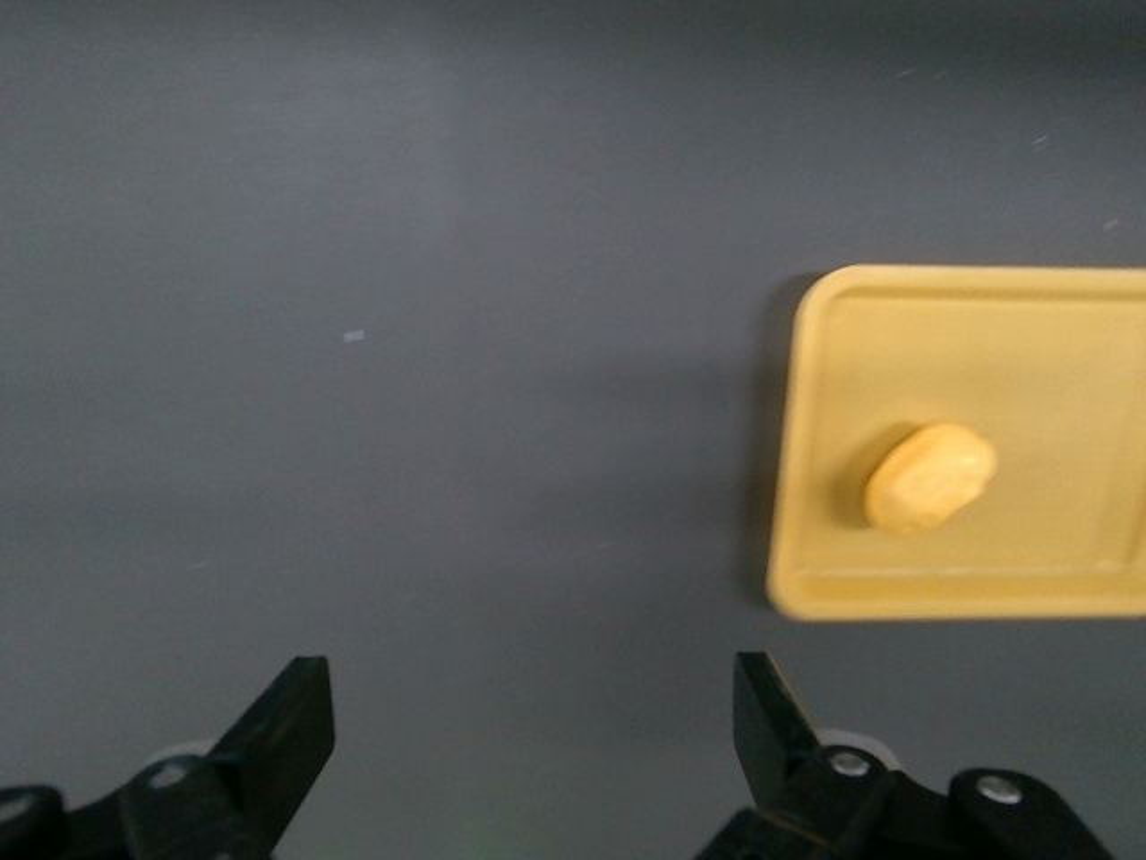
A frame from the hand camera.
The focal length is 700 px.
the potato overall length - 9.9 cm
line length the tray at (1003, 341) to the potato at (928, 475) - 11.9 cm
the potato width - 5.9 cm
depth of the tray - 49.8 cm
